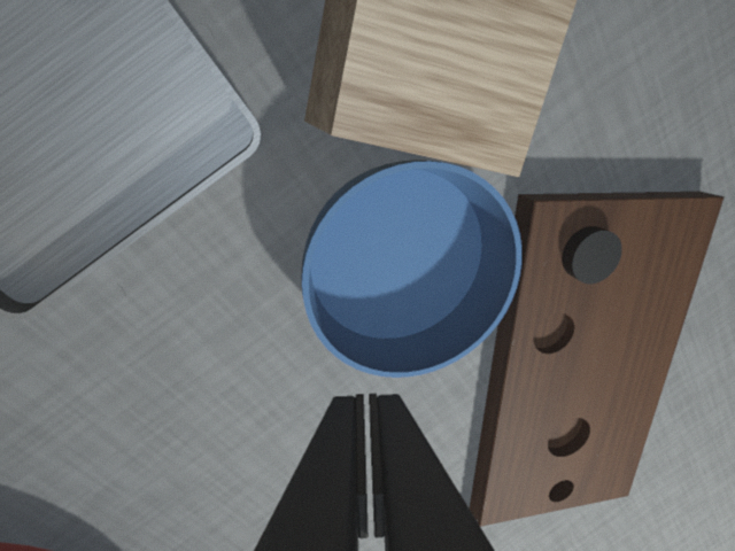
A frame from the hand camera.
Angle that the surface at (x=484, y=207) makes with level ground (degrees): 79
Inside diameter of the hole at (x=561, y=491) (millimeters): 15
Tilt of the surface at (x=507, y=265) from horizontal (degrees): 84
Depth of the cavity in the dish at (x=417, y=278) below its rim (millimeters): 21
